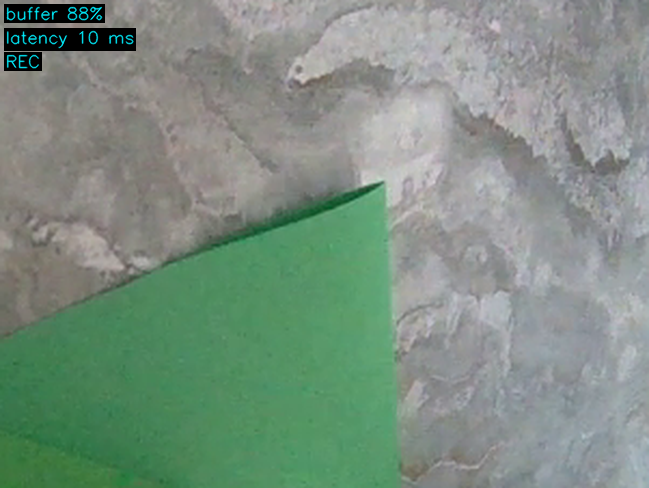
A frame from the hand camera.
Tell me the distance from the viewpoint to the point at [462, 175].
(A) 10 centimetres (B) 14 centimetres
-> B
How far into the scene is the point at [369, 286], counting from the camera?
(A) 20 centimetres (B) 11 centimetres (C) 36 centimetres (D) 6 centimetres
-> B
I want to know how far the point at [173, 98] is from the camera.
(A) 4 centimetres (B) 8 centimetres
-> B
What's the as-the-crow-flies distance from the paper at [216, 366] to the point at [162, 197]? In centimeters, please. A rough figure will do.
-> 2 centimetres.
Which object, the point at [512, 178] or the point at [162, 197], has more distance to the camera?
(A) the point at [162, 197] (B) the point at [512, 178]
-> B
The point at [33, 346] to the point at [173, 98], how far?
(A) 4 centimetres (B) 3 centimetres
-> B
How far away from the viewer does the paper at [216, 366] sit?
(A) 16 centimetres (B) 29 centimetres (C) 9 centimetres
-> C
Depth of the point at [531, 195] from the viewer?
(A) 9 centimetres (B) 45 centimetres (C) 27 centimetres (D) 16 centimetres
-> D
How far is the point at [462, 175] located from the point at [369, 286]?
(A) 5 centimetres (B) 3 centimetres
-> B
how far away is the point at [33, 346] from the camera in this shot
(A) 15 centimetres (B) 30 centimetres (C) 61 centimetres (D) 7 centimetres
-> D
